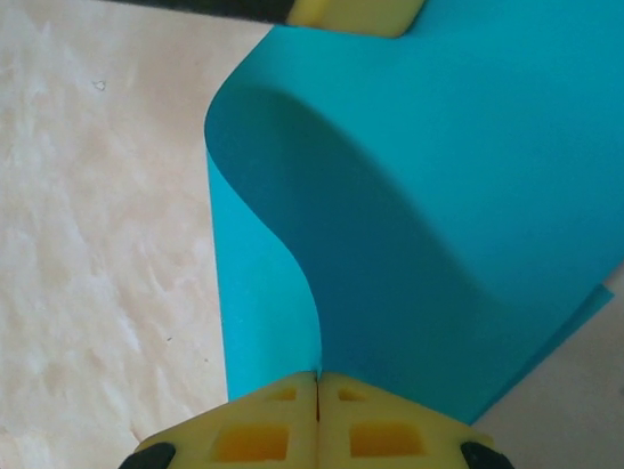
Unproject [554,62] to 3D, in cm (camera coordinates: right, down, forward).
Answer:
(4.7, -3.3, 8.5)

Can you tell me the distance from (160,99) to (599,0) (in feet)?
0.395

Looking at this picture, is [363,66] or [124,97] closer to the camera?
[363,66]

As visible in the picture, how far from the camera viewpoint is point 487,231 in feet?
0.304

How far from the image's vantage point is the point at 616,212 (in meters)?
0.081

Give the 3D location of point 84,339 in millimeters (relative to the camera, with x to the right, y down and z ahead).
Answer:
(-85, 39, 168)

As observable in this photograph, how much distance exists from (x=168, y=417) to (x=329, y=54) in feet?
0.397

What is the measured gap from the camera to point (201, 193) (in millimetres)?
136

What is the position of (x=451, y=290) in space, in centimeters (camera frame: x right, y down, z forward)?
(3.0, 1.2, 9.7)

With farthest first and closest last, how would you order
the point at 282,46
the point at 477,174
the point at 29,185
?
the point at 29,185 > the point at 282,46 > the point at 477,174

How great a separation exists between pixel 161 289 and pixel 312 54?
8.7 cm

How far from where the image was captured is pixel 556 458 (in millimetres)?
90

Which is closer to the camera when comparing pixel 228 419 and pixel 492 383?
pixel 228 419

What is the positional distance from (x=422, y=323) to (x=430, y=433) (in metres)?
0.035

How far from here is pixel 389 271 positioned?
0.104 meters

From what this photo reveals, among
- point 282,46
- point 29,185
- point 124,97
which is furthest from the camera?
point 29,185

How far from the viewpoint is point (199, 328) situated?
13.8 centimetres

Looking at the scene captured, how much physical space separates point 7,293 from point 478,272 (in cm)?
19.9

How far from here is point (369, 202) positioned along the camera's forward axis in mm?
107

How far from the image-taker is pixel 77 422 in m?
0.171

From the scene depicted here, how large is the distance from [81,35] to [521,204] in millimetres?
164

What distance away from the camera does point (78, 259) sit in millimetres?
169
